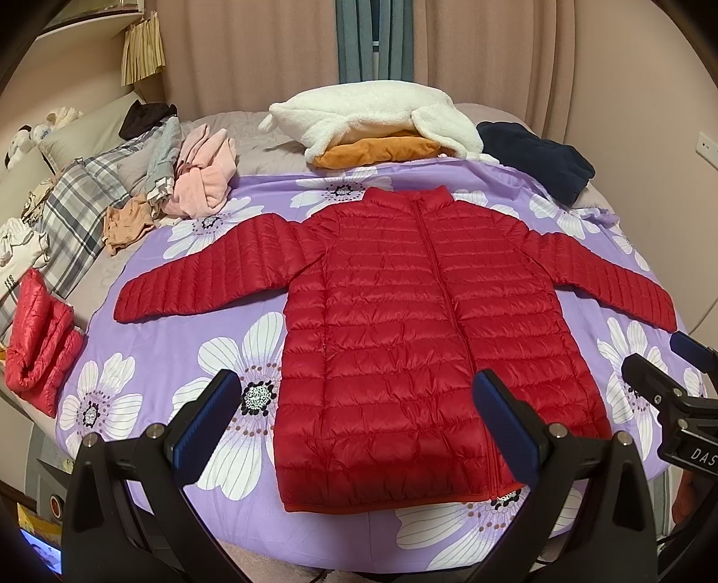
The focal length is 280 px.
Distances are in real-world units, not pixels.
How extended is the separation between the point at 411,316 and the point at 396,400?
0.374ft

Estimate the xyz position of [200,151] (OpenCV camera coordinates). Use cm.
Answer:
(-43.7, -38.6, 58.8)

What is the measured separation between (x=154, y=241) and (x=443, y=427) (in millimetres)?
690

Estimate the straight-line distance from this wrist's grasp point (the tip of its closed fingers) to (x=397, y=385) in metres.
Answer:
0.158

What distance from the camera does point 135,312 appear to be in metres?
0.354

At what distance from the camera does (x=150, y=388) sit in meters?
0.271

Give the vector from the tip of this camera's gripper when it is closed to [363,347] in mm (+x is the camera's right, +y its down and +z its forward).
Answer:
(3, 25, 179)

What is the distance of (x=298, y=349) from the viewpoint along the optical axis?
311 millimetres

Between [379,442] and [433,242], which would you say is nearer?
[379,442]

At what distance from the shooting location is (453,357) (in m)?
0.293

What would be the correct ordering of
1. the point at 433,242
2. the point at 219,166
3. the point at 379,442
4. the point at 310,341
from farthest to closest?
the point at 219,166, the point at 433,242, the point at 310,341, the point at 379,442

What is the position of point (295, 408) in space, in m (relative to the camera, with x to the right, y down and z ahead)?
(-0.066, 0.115, 0.258)

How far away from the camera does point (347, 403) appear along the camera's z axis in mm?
260

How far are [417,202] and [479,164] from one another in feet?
0.683

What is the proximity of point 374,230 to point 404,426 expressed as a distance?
335mm

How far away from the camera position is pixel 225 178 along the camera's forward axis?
1.944 feet

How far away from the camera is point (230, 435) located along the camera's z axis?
0.791 feet

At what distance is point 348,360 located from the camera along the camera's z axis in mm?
298

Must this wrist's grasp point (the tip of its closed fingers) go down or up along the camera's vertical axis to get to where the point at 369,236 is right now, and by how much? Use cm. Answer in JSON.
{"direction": "up", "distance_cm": 13.3}

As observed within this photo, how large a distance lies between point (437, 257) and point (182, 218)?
61.4 cm

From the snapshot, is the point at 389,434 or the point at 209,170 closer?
the point at 389,434

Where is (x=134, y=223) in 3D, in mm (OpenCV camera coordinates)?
(-575, -180, 511)

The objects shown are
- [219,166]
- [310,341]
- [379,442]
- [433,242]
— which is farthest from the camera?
[219,166]

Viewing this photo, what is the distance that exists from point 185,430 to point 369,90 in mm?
854

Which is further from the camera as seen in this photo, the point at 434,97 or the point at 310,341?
the point at 434,97

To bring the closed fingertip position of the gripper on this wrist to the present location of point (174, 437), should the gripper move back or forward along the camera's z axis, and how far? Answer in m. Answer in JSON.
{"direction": "back", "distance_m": 0.070}

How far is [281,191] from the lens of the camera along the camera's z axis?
638mm
